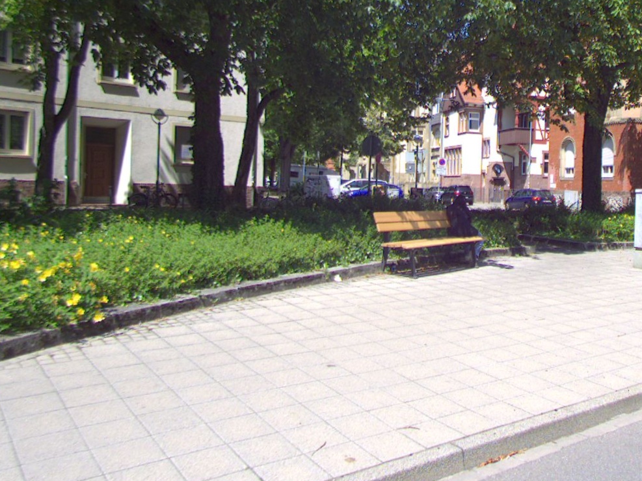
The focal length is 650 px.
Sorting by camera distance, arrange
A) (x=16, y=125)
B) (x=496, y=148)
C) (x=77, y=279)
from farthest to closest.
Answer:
(x=496, y=148) → (x=16, y=125) → (x=77, y=279)

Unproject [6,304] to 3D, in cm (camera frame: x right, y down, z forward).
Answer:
(-233, 45, 535)

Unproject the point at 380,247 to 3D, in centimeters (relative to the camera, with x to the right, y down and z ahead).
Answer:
(88, 9, 943)

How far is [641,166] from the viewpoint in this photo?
33317 mm

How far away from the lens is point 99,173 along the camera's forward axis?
2786 centimetres

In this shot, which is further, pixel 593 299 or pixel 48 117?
pixel 48 117

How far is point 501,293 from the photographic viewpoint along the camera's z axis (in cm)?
758

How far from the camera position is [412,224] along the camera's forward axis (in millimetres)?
9160

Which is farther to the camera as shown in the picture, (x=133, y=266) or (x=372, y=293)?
(x=372, y=293)

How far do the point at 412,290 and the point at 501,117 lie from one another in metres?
51.3

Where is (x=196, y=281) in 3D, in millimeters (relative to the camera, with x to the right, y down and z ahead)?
(-1249, 391, 6984)

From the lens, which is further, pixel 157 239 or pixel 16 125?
pixel 16 125

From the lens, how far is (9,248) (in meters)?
5.99

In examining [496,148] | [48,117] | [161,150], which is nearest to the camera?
[48,117]

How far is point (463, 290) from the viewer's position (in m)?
7.70

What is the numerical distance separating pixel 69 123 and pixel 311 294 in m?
21.8

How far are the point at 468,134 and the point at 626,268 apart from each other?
165 ft

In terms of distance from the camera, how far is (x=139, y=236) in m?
7.82

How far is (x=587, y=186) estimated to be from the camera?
61.9 ft

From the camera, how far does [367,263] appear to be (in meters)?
8.86

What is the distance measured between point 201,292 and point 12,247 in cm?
164

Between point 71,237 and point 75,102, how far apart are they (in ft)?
67.5

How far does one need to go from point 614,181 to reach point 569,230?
915 inches
